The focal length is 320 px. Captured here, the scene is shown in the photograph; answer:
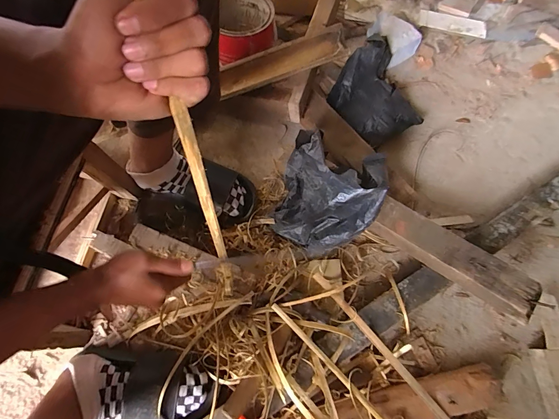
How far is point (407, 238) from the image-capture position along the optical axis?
593 millimetres

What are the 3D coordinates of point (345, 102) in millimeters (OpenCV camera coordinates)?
(154, -250, 752)

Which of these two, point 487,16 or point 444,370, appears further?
point 487,16

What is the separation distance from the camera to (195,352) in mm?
545

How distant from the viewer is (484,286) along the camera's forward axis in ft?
1.79

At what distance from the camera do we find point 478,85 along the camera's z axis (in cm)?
82.0

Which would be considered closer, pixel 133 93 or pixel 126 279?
pixel 133 93

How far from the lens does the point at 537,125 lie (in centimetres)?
78.1

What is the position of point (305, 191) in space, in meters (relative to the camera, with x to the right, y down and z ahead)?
(0.047, -0.033, 0.590)

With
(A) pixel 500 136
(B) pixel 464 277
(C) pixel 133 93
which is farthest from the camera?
(A) pixel 500 136

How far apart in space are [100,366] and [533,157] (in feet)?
3.23

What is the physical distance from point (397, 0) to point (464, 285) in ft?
2.63

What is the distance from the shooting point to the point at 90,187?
722mm

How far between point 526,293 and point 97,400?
694mm

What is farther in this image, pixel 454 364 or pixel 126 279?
pixel 454 364

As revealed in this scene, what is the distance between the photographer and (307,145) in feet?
1.86

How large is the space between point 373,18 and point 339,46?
1.041ft

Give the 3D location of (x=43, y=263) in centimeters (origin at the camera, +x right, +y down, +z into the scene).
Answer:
(-30.3, 6.9, 41.3)

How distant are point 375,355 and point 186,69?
1.794 ft

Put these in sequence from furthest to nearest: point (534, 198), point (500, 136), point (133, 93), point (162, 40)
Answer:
point (500, 136) > point (534, 198) > point (133, 93) > point (162, 40)

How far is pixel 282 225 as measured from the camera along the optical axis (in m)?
0.60

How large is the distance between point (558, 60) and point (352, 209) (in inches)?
31.03

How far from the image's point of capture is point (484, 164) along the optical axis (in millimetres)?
753
